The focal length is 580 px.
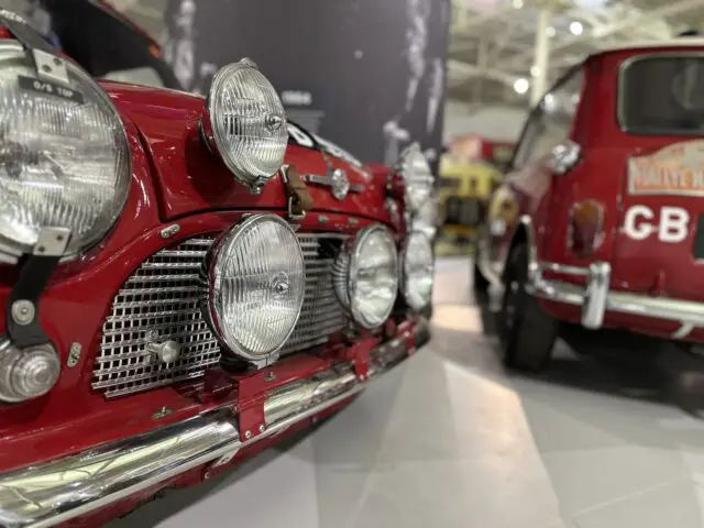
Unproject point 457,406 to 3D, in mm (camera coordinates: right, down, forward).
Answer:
(420, 570, 2309)

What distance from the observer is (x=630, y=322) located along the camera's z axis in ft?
7.25

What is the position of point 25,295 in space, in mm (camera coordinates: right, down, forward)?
(-504, 48, 892)

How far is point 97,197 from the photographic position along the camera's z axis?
932 mm

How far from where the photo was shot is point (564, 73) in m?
3.04

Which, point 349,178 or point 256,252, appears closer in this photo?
point 256,252

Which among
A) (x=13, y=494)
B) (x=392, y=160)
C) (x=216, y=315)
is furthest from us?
(x=392, y=160)

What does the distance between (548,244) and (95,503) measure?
1.97m

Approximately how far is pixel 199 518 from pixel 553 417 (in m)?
1.40

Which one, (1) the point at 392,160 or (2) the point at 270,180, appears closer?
(2) the point at 270,180

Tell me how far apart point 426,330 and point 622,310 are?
75cm

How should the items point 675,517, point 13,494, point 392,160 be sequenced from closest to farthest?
point 13,494, point 675,517, point 392,160

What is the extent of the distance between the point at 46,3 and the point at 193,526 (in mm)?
1827

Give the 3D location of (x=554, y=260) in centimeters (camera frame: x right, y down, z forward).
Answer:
(83, -2, 236)

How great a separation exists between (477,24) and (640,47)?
32.1 ft

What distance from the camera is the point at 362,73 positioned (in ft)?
11.7

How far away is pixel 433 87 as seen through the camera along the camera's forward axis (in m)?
3.60

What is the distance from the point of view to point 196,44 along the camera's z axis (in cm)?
386

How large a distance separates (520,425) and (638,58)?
1.55m

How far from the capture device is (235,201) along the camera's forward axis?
1271 millimetres

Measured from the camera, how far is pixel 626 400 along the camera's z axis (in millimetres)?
2445

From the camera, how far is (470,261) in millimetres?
7391

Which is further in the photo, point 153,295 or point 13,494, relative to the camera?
point 153,295
